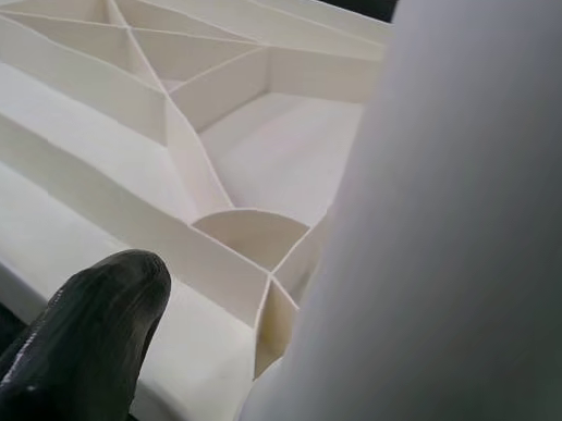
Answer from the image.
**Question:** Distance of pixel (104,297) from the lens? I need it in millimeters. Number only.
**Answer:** 69

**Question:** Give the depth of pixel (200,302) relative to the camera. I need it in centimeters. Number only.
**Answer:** 13.2

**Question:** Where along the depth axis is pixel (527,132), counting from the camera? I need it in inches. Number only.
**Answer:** 2.4

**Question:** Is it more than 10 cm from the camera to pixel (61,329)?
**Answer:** No

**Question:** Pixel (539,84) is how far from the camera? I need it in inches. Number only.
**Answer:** 2.3

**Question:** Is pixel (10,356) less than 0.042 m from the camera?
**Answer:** No

